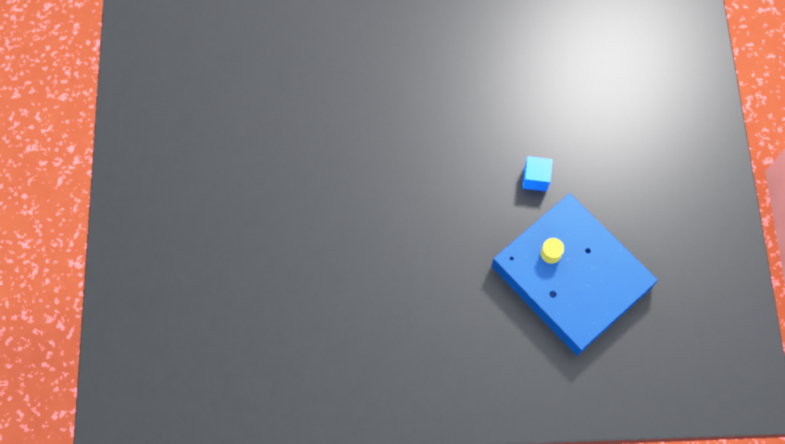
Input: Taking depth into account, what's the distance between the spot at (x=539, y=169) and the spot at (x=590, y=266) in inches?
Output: 5
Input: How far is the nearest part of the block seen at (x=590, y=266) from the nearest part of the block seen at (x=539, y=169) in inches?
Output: 1
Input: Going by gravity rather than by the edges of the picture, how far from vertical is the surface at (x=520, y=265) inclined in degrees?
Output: 90
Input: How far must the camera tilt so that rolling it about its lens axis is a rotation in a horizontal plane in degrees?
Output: 20
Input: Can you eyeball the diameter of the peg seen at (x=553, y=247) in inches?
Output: 1
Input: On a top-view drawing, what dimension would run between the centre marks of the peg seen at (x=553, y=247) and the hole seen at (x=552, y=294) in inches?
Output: 2
